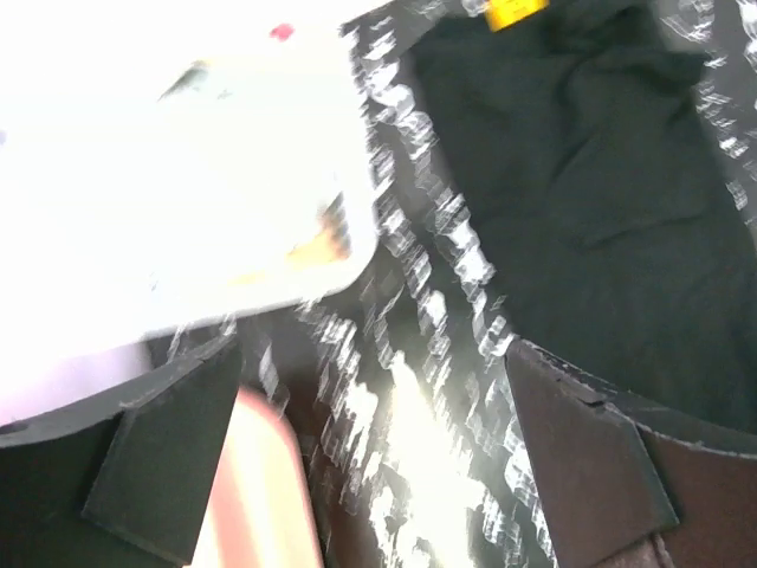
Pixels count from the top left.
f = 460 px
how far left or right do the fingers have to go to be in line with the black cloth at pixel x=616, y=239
227 millimeters to the right
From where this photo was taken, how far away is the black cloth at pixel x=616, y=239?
about 440 millimeters
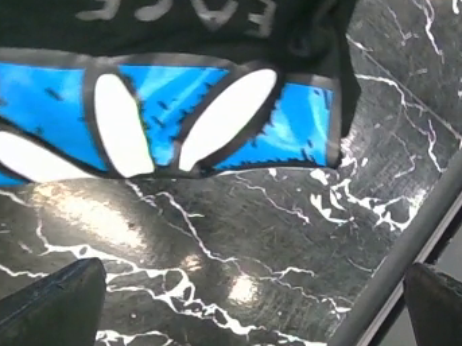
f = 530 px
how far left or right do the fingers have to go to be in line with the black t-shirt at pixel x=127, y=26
71 millimeters to the left
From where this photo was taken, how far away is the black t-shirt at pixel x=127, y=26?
about 278 millimeters
